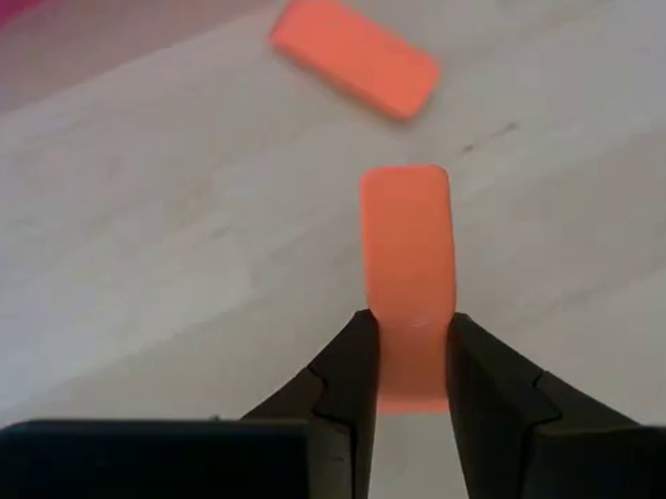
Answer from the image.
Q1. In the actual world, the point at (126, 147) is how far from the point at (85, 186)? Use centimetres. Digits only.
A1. 2.0

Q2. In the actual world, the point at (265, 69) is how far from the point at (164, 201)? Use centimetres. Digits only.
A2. 5.8

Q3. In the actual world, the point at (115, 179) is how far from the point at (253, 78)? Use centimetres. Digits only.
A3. 6.0

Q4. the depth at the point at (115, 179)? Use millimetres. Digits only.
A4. 162

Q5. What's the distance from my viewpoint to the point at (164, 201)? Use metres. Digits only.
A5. 0.161

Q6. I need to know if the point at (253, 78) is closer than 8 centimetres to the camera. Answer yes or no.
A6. No.

